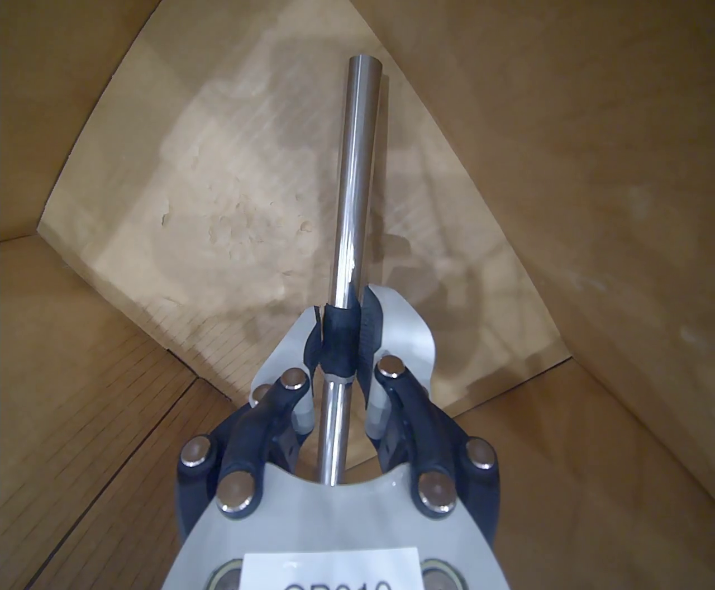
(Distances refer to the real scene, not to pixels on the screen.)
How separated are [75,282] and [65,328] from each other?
36 mm

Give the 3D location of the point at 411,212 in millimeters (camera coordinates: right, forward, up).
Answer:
(31, 143, 42)

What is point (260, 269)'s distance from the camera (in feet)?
0.537

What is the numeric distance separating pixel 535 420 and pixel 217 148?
241 millimetres

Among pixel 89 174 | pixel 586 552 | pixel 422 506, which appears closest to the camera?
pixel 422 506

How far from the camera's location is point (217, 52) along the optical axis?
11.9cm

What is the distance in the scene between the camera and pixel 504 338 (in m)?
0.171

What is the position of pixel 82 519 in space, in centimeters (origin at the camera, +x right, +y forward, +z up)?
(-12.4, 10.9, -10.3)

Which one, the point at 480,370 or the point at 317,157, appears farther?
the point at 480,370

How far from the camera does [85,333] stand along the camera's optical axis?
0.154 m

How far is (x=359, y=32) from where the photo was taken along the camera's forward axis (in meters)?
0.111

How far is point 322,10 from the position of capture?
4.31 inches

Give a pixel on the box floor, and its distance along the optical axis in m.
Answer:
(223,224), 0.154 m

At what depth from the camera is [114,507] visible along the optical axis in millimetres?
121

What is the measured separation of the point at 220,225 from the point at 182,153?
42 mm

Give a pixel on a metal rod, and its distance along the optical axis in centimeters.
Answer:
(358, 167), 11.7 centimeters

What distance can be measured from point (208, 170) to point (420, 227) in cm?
11.9

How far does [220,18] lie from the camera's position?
0.372 ft
